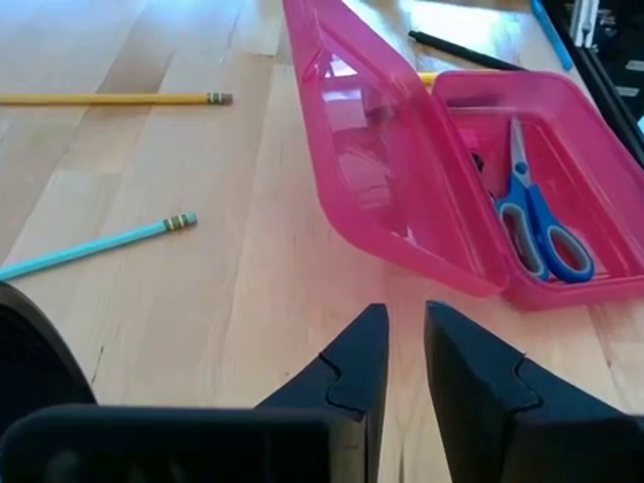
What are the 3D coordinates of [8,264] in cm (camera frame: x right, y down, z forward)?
(-19.2, 1.5, 27.9)

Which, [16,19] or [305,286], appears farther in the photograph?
[16,19]

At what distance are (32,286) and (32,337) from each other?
0.150m

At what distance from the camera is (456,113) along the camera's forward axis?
1.277 feet

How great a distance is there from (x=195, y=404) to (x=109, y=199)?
6.48 inches

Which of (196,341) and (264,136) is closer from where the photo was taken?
(196,341)

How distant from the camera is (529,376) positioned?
64mm

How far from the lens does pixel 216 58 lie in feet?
1.416

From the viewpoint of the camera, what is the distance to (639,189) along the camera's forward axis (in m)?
0.311

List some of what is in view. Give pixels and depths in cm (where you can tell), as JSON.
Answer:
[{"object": "scissors", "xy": [535, 220], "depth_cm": 31.0}, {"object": "open box", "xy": [458, 255]}]

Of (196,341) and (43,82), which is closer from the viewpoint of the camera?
(196,341)

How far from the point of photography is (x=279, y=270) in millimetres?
289

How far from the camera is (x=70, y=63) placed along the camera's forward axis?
1.342ft

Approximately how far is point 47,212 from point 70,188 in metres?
0.024

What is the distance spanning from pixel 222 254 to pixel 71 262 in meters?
0.092

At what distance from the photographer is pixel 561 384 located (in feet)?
0.201

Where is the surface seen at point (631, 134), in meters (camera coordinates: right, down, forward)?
(0.300, -0.104, 0.398)

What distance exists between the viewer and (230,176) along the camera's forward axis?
0.338m
